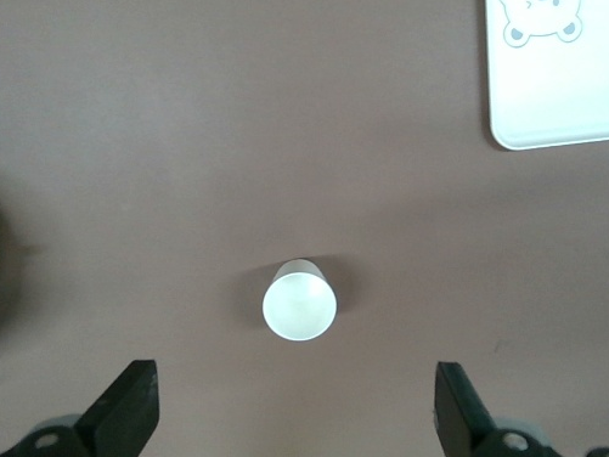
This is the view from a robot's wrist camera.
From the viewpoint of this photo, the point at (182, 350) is 0.605 metres away.
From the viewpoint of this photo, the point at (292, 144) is 0.546 metres away.
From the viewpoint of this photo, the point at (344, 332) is 0.602 metres away.
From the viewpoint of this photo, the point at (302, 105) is 0.536 metres away.
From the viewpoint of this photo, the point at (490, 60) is 0.522 metres away.
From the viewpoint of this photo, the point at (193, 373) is 0.613 metres away.
